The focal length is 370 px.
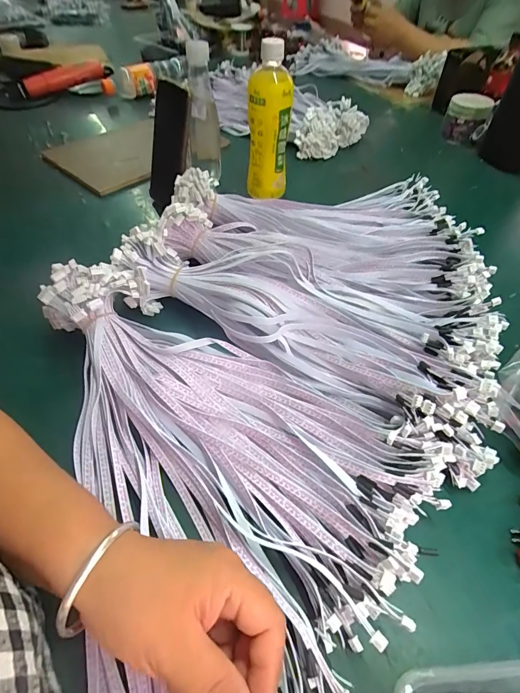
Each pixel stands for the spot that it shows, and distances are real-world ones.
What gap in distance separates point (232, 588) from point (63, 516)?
0.337 feet

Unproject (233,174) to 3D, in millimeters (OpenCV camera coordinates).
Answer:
(-60, -391, 836)

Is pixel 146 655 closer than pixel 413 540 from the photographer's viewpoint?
Yes

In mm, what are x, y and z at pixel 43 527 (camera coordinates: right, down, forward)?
(-119, 99, 202)

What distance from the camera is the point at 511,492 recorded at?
0.316m

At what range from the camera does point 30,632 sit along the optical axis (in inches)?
7.15

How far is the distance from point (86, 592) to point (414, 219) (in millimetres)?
565

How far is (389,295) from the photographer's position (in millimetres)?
439

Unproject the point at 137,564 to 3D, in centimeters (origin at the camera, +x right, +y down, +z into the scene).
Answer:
(-6.4, 11.3, 19.1)

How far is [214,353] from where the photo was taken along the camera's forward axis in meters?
0.372

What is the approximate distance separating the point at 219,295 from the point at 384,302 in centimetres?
19.1

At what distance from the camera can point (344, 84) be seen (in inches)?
41.35

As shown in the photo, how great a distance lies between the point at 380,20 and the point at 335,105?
0.456m

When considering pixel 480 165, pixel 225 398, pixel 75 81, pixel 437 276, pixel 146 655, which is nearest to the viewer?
pixel 146 655

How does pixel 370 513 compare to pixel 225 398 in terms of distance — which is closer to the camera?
pixel 370 513

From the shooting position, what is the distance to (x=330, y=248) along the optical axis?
1.594 feet

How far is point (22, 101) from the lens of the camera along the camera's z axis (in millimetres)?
918

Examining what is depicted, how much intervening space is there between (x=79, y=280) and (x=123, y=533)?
272 mm

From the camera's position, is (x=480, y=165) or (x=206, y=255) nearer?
(x=206, y=255)

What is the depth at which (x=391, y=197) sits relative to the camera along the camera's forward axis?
585mm

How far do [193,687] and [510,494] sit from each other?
0.287 meters

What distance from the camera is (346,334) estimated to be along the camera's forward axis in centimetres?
38.8

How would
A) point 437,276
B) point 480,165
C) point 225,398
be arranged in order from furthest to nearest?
point 480,165
point 437,276
point 225,398
